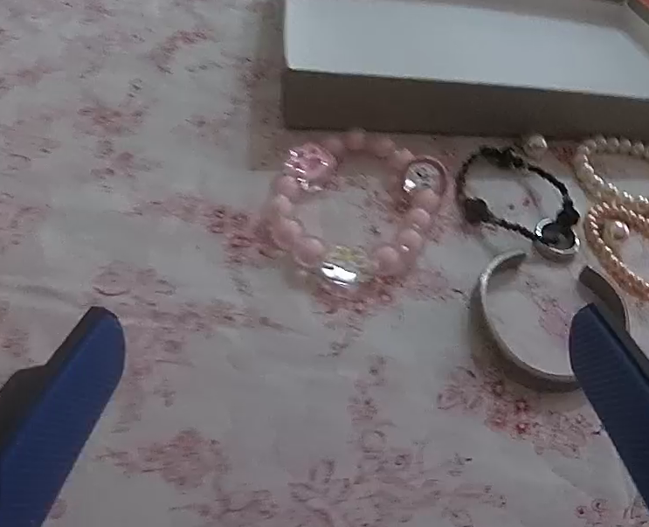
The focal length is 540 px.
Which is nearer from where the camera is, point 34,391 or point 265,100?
point 34,391

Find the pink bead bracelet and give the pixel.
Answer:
(353,214)

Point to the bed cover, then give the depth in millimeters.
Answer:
(3, 205), 216 millimeters

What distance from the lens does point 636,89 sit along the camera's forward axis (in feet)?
1.097

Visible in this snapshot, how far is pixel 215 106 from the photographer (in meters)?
0.278

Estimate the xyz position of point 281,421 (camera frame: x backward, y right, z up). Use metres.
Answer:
(-0.171, -0.014, -0.052)

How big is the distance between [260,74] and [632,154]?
231mm

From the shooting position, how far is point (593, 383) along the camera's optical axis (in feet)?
0.333

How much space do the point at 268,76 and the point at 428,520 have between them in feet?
0.825

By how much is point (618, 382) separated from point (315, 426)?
0.104m

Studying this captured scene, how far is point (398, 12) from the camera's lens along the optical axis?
0.376m

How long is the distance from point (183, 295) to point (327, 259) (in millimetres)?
57

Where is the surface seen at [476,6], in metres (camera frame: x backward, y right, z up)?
(-0.399, 0.128, 0.212)

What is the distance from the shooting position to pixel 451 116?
0.264 m

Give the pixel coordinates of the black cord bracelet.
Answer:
(514, 197)

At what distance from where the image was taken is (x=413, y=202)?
0.234 m

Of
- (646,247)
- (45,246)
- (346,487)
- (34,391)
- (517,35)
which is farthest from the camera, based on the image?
(517,35)

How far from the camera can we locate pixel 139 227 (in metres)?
0.218

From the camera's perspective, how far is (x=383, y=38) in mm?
344

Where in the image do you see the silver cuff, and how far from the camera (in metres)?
(506, 336), 0.197 metres

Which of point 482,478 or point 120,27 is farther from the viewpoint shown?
point 120,27
